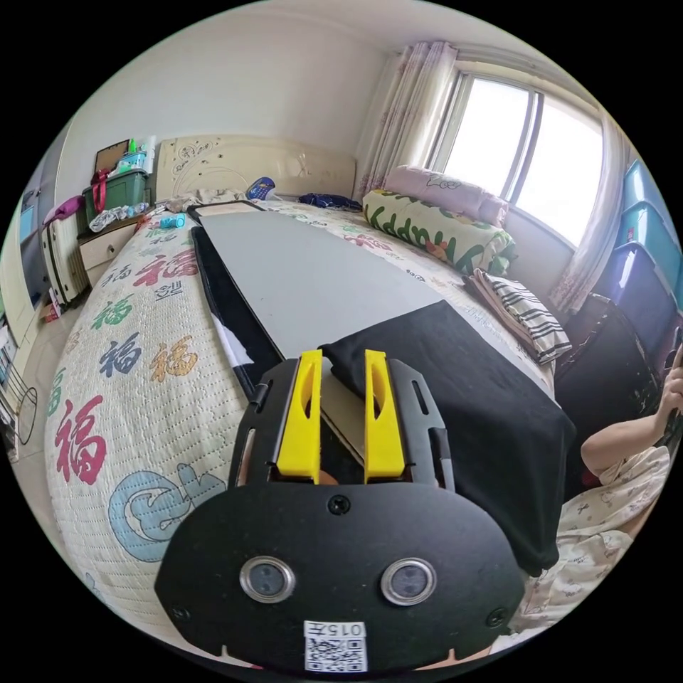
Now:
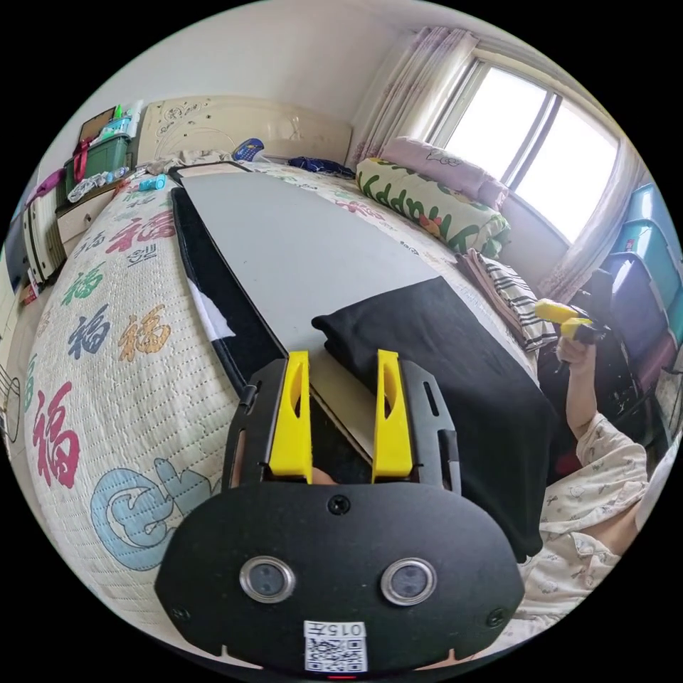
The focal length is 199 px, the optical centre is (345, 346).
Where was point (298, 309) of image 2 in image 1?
[305, 337]
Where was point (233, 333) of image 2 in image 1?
[251, 360]
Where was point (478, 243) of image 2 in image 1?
[484, 262]
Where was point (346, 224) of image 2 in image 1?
[354, 257]
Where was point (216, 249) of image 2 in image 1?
[236, 287]
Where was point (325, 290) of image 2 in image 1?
[333, 322]
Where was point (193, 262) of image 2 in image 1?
[215, 298]
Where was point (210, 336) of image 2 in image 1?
[232, 363]
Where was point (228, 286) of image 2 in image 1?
[247, 320]
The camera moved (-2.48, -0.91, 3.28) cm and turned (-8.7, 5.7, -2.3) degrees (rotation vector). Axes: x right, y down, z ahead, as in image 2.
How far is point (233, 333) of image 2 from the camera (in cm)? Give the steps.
Match in image 1: (251, 360)
Lens distortion: too large to triangulate
Depth ≈ 24.1 cm
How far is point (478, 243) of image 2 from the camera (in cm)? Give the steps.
Match in image 1: (484, 262)
Lens distortion: too large to triangulate
Depth ≈ 102.5 cm
